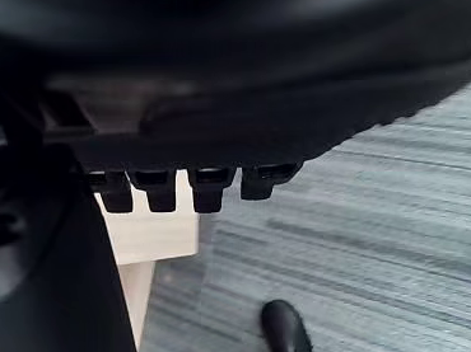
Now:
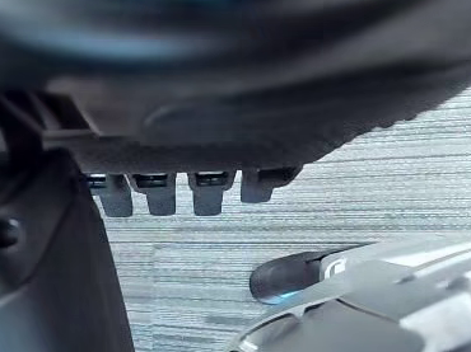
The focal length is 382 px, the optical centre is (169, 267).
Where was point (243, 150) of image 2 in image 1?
on the gripper
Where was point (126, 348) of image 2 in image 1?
on the gripper
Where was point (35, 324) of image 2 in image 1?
on the gripper
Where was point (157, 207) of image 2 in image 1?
on the gripper
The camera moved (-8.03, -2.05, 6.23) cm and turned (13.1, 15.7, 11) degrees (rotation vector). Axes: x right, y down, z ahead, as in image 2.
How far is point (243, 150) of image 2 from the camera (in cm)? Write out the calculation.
Same point in image 1: it moves with the camera, so can't triangulate
Depth ~ 6.8 cm
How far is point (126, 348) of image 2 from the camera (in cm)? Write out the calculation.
Same point in image 1: it moves with the camera, so can't triangulate
Depth ~ 7.5 cm
